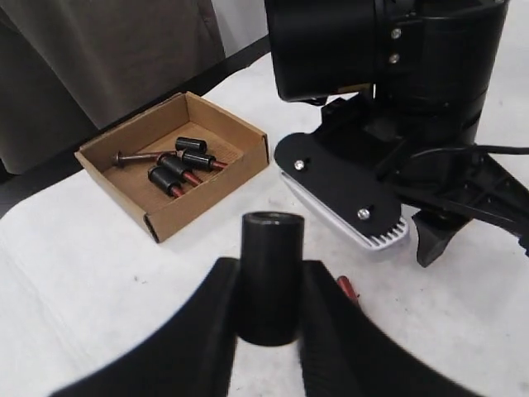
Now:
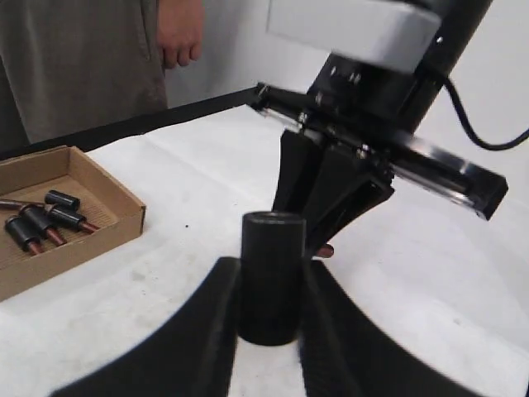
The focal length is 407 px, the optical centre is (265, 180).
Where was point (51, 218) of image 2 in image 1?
[185, 163]
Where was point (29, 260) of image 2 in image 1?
[174, 203]
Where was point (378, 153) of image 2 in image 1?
moved
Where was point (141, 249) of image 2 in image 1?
[272, 177]
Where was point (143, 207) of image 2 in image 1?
[264, 135]
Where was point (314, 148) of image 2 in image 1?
moved
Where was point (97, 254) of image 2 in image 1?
[233, 188]
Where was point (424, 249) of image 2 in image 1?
out of view
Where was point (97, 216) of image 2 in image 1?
[224, 154]
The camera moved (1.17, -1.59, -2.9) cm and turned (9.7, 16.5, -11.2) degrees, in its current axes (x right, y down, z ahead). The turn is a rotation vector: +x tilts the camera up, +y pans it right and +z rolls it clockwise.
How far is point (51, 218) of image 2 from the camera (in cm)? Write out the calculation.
Match in image 1: (185, 163)
Lens distortion: small
Corrected for the turn = (185, 163) rotated by (-9.7, -16.5, 11.2) degrees = (50, 205)
Shift in y = 205 − 218 = -13 px
Pixels from centre = 205 − 180 = 25 px
Depth = (focal length × move down − pixels from centre × move ahead) / shift = (407 × (-1.59) − 25 × (-2.9)) / (-13) = (-647.13 − (-72.5)) / (-13) = -574.63 / (-13) = 44.2 cm
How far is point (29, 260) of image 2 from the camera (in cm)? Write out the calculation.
Match in image 1: (174, 203)
Lens distortion: small
Corrected for the turn = (174, 203) rotated by (-9.7, -16.5, 11.2) degrees = (25, 247)
Shift in y = 247 − 260 = -13 px
Pixels from centre = 247 − 180 = 67 px
Depth = (focal length × move down − pixels from centre × move ahead) / shift = (407 × (-1.59) − 67 × (-2.9)) / (-13) = (-647.13 − (-194.3)) / (-13) = -452.83 / (-13) = 34.8 cm
